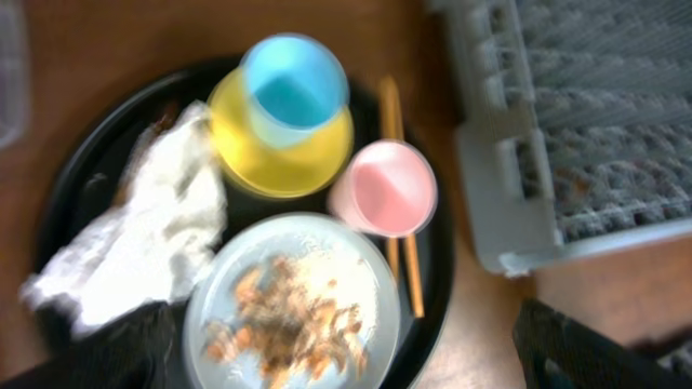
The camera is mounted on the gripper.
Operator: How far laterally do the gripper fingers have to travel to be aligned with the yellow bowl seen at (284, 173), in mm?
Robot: 55 left
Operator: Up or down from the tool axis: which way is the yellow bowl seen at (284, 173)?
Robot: down
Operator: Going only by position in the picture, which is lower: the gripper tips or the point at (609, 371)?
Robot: the point at (609, 371)
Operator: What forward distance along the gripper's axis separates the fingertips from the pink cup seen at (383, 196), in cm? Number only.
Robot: 22.5
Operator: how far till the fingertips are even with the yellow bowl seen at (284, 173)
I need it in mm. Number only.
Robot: 219
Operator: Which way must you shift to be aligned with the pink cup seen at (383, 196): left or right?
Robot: right
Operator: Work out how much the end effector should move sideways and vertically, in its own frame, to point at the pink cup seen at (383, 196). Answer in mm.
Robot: 34 right; 74 down
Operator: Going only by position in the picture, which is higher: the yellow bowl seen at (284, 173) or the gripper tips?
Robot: the yellow bowl seen at (284, 173)
